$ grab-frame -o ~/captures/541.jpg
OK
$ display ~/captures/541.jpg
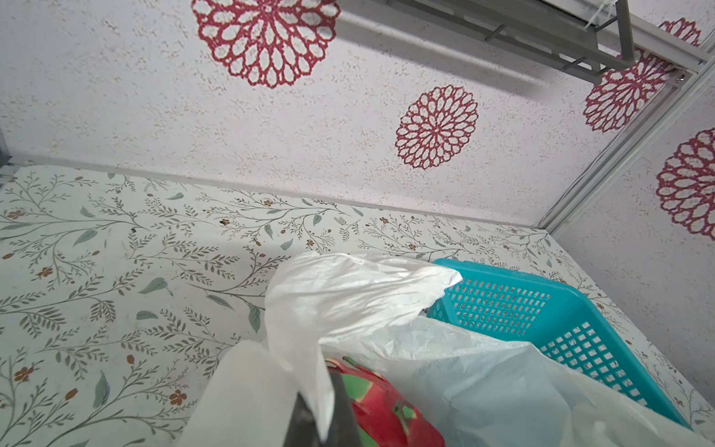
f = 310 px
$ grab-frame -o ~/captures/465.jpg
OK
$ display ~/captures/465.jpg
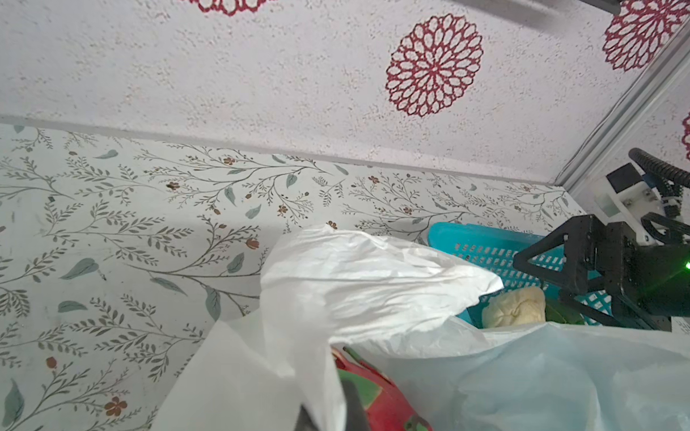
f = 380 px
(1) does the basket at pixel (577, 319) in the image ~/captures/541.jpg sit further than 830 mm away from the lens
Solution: No
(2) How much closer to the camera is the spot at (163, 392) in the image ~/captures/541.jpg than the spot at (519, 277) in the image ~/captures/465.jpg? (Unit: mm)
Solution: 213 mm
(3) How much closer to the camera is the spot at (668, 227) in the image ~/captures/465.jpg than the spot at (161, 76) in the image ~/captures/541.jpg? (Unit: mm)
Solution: 75 mm
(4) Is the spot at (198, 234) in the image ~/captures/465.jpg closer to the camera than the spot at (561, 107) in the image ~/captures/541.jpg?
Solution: Yes
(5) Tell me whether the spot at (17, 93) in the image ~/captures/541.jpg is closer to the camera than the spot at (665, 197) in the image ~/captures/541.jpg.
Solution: Yes
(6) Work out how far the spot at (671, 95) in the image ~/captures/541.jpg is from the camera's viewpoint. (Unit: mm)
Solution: ~703 mm
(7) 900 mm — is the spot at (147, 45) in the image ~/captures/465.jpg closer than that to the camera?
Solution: Yes
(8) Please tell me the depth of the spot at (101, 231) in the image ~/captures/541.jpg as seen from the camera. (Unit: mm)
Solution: ~382 mm
